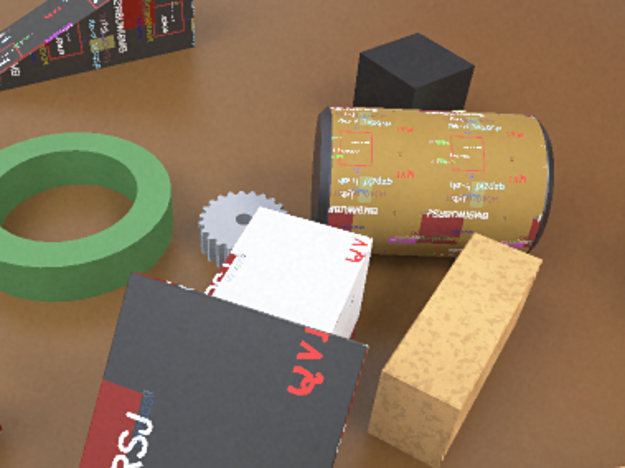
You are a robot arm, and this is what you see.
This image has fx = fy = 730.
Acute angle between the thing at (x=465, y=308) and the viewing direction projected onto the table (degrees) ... 26
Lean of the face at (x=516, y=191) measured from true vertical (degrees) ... 35
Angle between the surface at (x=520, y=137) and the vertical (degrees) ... 78
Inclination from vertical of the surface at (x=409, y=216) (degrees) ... 12
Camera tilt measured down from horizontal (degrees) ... 42
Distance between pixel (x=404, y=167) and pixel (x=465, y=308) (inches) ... 3.0
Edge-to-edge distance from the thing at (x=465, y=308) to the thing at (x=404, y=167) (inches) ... 0.3
